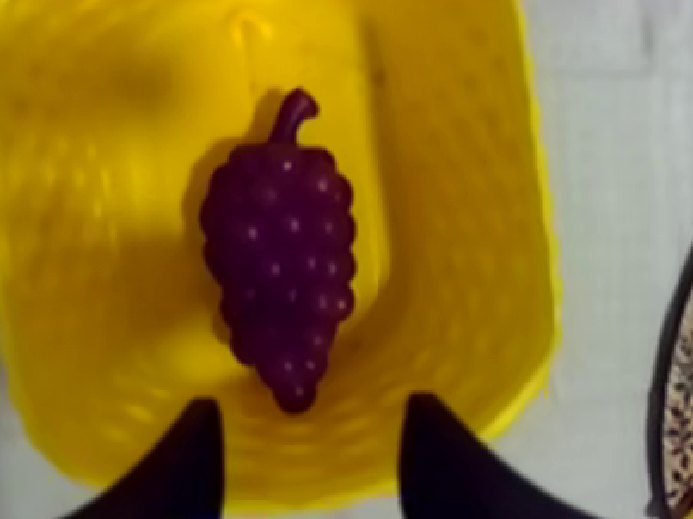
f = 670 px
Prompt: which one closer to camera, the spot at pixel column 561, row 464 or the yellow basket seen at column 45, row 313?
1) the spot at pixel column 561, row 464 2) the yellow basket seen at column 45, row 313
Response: 2)

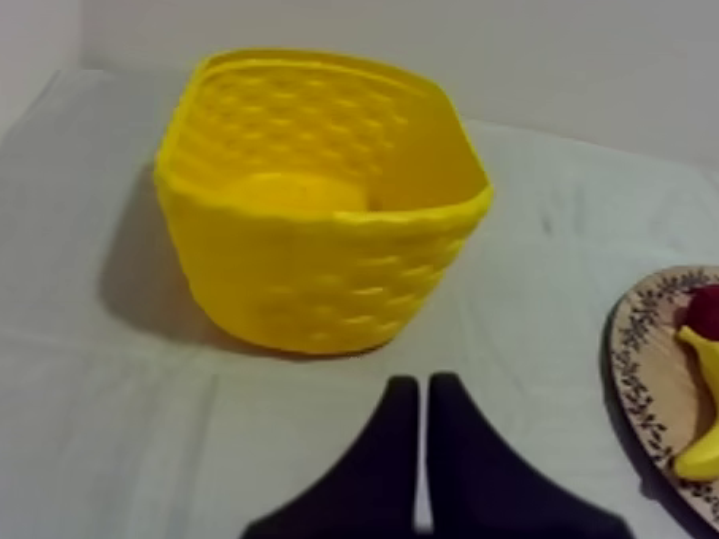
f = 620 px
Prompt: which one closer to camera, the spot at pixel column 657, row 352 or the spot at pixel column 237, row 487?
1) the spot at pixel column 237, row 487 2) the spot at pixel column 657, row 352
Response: 1)

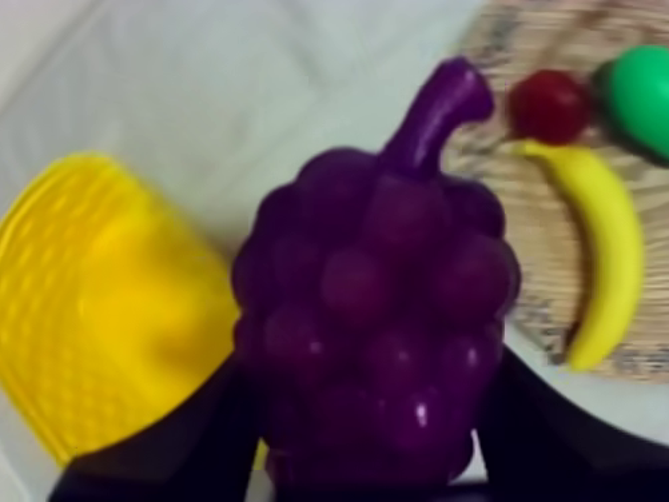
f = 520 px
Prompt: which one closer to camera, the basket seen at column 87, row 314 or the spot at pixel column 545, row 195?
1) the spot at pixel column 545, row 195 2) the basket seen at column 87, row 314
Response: 1)

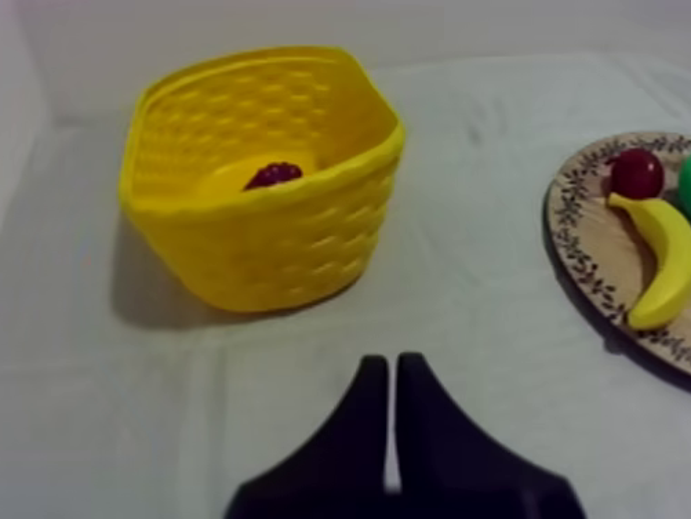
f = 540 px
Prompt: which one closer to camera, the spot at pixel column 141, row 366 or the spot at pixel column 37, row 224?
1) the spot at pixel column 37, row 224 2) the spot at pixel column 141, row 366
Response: 2)

